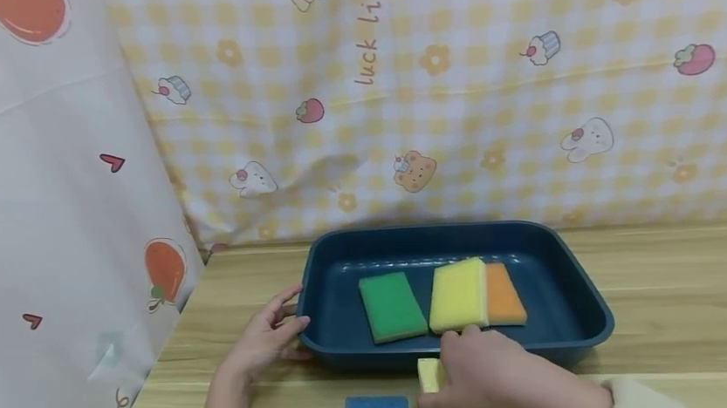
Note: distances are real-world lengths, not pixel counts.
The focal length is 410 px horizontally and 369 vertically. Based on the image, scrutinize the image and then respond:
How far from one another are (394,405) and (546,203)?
422mm

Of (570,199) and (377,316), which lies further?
(570,199)

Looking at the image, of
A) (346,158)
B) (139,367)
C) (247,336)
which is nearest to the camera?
(247,336)

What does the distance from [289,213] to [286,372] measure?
290mm

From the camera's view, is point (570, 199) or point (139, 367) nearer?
point (139, 367)

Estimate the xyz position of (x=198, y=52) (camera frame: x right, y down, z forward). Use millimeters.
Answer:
(-205, -208, 514)

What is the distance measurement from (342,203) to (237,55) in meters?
0.281

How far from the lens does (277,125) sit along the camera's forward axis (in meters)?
0.560

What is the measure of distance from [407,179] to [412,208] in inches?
2.21

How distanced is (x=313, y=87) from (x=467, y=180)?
26.5cm

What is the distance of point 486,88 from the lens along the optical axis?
0.542m

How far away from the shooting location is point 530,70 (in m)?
0.536

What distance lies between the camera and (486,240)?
616 millimetres

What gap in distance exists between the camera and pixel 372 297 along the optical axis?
56.2 centimetres

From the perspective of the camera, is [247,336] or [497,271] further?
[497,271]

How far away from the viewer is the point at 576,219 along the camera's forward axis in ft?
2.225

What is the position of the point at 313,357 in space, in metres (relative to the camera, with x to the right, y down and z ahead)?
(-0.063, 0.211, 0.488)

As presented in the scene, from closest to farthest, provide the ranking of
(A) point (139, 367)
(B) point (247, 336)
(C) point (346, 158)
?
1. (B) point (247, 336)
2. (A) point (139, 367)
3. (C) point (346, 158)

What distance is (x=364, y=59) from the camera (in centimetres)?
55.6

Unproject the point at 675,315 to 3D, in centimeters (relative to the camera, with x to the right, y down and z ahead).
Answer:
(39.4, 15.7, 52.2)

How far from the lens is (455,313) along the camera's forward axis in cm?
50.5

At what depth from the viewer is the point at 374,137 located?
1.997ft

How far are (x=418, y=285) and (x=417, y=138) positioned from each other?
233 millimetres
